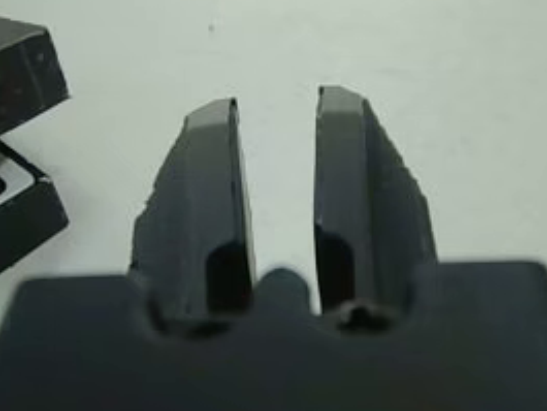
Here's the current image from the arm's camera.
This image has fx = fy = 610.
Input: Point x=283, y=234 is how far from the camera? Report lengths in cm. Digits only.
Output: 20.1
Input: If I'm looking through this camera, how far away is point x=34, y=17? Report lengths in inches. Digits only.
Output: 12.6
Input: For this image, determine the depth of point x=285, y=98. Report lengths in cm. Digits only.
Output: 25.3
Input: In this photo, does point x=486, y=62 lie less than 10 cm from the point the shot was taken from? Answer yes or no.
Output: no
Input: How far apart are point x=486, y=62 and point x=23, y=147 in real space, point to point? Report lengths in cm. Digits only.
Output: 19.7
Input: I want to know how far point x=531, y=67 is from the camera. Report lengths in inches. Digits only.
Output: 10.2
